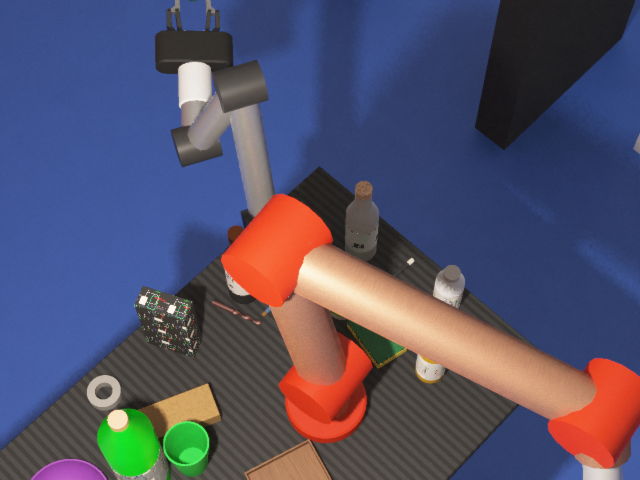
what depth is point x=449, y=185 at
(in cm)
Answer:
336 cm
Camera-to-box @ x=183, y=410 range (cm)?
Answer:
210 cm
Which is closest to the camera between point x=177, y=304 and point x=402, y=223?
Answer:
point x=177, y=304
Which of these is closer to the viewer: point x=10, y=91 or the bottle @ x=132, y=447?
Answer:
the bottle @ x=132, y=447
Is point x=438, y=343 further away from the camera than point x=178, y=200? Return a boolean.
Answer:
false
